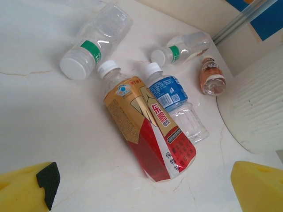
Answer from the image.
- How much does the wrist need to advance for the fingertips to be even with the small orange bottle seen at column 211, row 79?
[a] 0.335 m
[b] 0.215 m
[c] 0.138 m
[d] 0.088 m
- [a]
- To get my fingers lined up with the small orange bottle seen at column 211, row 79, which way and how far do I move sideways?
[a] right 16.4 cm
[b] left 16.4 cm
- [a]
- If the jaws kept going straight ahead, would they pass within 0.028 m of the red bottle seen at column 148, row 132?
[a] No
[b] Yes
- [a]
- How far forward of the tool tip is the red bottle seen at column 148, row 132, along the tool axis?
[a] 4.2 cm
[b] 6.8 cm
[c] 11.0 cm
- [c]
